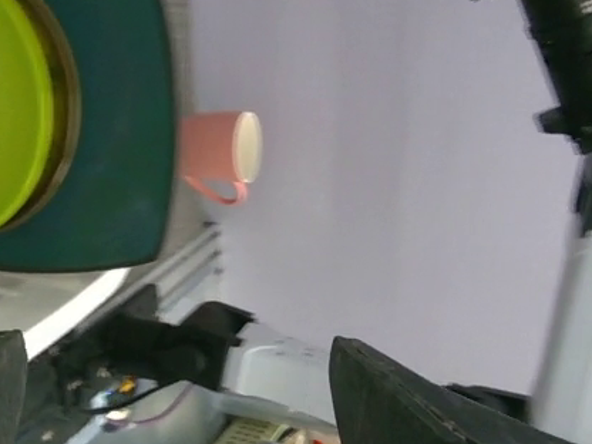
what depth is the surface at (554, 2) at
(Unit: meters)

0.422 m

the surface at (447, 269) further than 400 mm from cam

yes

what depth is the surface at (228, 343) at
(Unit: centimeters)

56.7 cm

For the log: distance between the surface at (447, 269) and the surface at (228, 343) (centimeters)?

38.7 cm

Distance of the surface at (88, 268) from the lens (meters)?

0.338 m

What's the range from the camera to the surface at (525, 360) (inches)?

34.0 in

